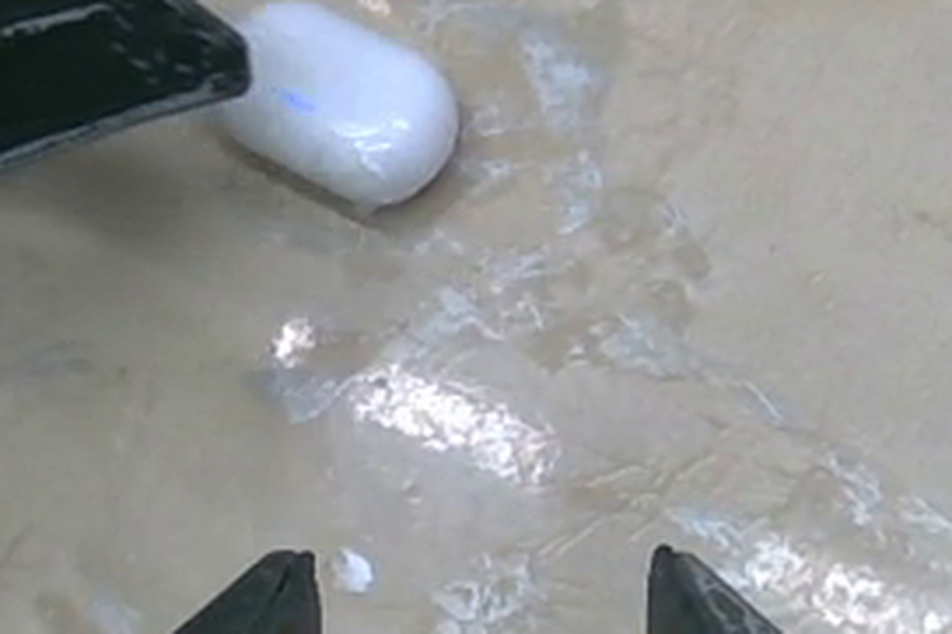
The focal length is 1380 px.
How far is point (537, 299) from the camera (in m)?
0.327
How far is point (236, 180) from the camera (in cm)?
35.4
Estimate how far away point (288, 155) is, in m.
0.335
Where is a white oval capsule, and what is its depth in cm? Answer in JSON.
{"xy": [348, 113], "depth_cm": 32.3}
